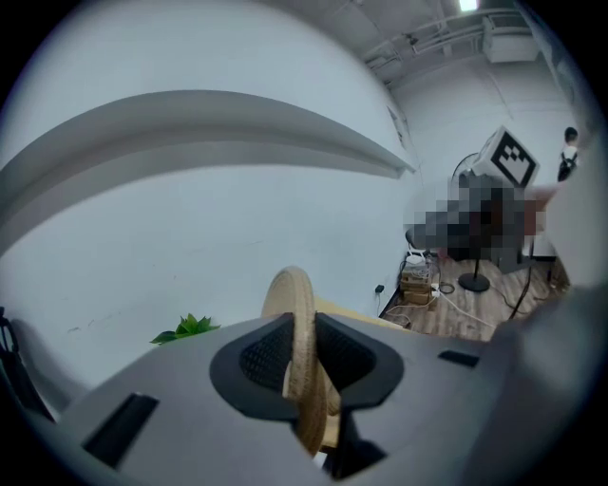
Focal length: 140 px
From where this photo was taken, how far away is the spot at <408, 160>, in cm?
141.1 centimetres
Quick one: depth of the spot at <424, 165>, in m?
1.753 metres
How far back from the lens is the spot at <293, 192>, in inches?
23.0 inches
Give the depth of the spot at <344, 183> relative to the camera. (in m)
0.812 metres
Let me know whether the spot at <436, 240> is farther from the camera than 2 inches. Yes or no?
yes
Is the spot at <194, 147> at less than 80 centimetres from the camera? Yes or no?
yes
